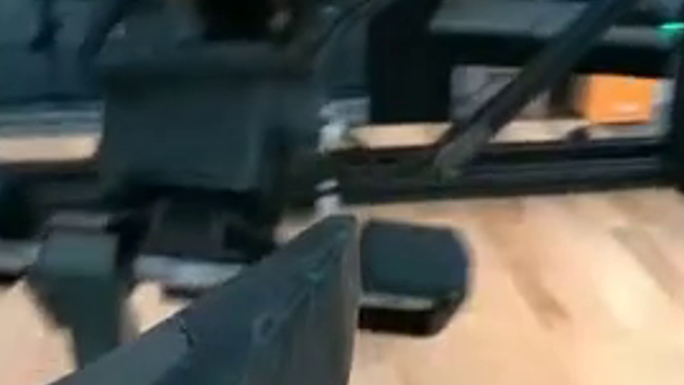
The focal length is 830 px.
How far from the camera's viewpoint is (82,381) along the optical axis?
0.069 m

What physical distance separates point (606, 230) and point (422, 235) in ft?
1.188

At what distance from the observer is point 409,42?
3.345 ft

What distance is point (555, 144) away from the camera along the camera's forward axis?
2.351 ft

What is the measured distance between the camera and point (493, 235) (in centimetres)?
60.5

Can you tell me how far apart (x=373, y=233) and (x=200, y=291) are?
6.1 cm

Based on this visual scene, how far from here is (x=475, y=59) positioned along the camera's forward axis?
0.967 m

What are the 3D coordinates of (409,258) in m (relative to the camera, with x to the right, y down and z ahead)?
(0.024, 0.023, 0.291)

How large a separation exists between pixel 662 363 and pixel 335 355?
16.45 inches

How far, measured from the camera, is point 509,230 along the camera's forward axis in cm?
61.4

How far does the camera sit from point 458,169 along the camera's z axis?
0.656 meters

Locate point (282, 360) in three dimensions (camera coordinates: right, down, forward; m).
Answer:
(-0.005, 0.015, 0.078)

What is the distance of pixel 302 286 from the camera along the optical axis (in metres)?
0.085

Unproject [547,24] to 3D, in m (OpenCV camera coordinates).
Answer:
(0.251, -0.205, 0.974)

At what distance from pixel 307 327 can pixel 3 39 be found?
3.416 meters

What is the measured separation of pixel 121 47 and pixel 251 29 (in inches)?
1.55

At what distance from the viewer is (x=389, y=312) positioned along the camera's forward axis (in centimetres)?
31.6
